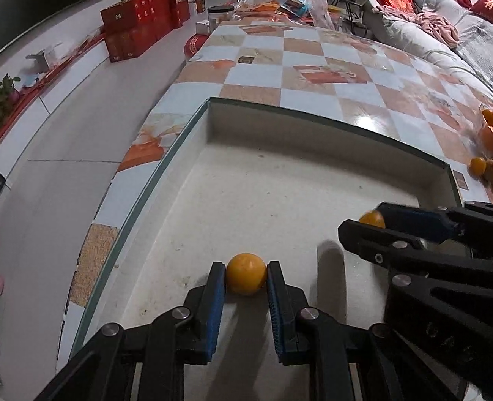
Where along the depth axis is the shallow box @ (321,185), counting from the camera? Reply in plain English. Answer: The camera is 0.166 metres from the shallow box @ (321,185).
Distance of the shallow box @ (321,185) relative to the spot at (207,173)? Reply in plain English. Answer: It's about 0.084 metres.
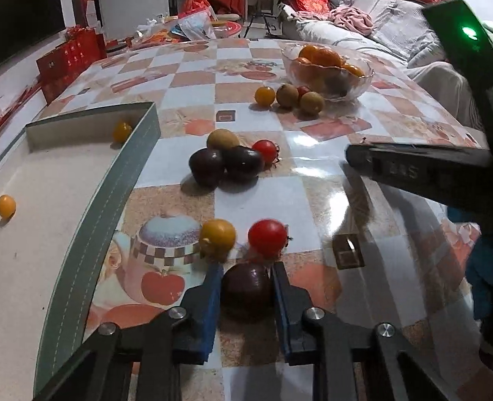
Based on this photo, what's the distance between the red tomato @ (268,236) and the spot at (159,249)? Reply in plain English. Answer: Around 0.068 metres.
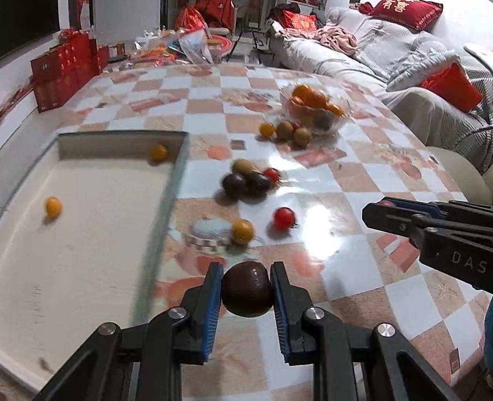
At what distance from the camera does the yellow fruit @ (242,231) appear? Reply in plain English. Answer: Somewhere near 0.204 metres.
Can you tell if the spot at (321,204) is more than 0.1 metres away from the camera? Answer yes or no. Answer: Yes
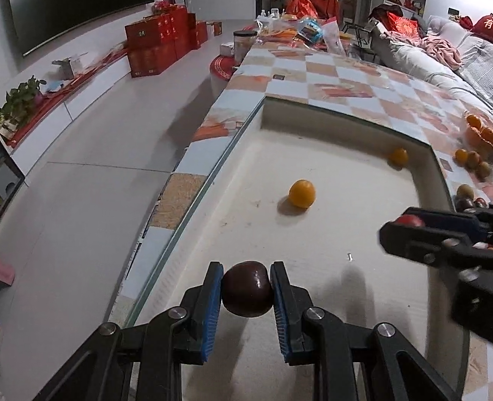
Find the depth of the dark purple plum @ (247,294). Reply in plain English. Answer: 0.102 metres.
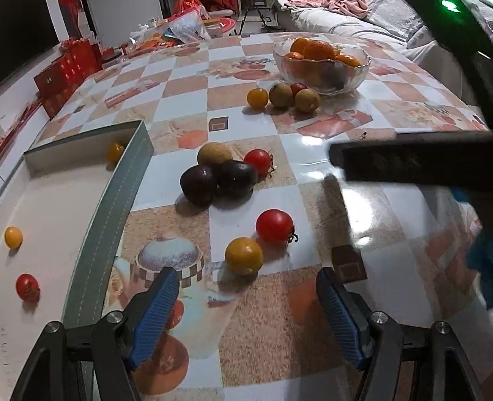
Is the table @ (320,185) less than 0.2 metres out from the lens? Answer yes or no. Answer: Yes
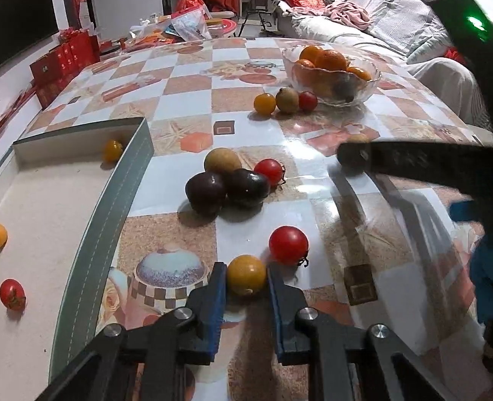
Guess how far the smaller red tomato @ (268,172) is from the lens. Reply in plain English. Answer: I'd say 0.160 metres.
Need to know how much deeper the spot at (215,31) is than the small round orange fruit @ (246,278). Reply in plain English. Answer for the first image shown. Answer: Looks like 0.252 metres.
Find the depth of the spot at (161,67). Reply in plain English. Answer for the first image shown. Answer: I'd estimate 1.446 metres.
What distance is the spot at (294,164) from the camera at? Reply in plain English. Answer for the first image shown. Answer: I'd say 0.176 metres.
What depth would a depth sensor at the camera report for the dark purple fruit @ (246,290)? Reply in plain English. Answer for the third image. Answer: 0.102 metres from the camera.
